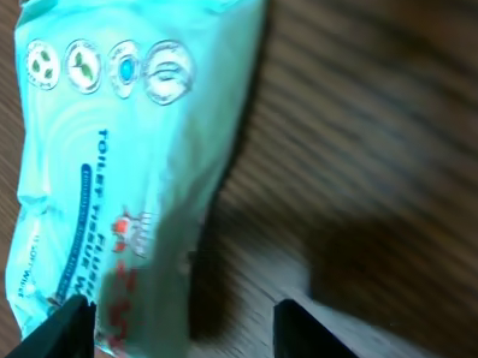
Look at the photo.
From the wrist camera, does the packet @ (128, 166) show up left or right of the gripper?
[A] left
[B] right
[A]
